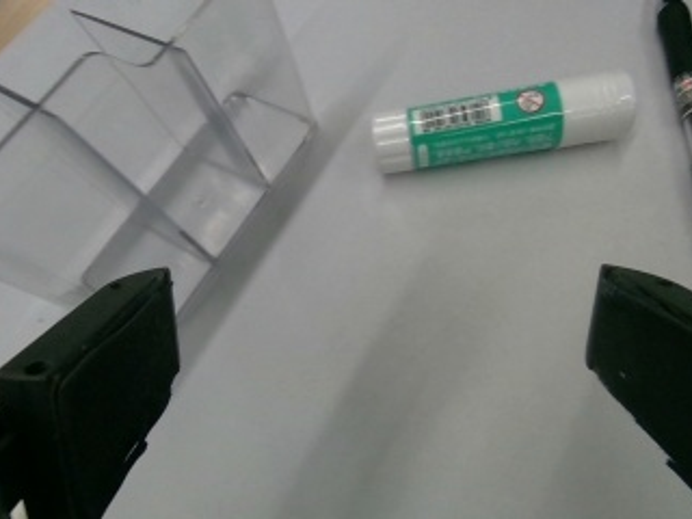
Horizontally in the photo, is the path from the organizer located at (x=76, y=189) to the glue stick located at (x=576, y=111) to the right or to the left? right
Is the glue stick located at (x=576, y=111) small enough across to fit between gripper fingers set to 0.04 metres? Yes
